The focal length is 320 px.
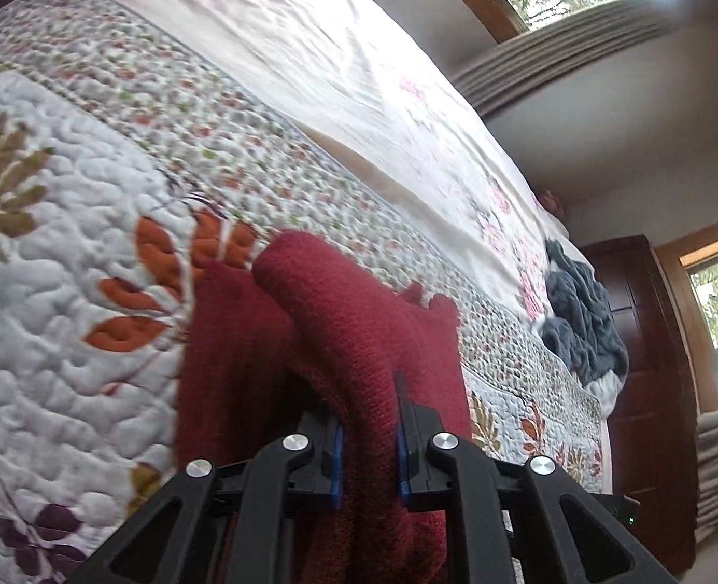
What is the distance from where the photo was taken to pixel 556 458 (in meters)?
0.552

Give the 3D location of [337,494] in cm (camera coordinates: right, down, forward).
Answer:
(-0.6, 5.0, 6.8)

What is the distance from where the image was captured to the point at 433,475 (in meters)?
0.070

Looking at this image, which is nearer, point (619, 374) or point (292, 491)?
point (292, 491)

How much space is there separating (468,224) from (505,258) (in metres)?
0.152

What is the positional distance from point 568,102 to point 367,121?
151.4cm

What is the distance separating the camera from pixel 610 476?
707mm

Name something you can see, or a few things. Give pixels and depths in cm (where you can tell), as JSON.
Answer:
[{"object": "dark wooden cabinet", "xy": [644, 371]}, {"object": "red sweater", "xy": [353, 330], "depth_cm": 10.9}, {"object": "crumpled grey garment", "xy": [581, 314], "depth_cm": 87.5}]

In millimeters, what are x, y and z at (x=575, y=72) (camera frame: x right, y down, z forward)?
(1077, -1118, 1037)

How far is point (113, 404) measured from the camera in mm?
123

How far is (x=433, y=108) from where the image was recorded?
72.8 cm

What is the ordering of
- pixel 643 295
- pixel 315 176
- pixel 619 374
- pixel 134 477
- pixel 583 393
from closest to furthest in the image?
pixel 134 477, pixel 315 176, pixel 583 393, pixel 619 374, pixel 643 295

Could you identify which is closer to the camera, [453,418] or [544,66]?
[453,418]

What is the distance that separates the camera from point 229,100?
26.1cm

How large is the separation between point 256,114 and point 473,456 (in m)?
0.344

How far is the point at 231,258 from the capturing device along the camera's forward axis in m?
0.219

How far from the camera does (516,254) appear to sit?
29.69 inches

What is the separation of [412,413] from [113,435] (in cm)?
15.2
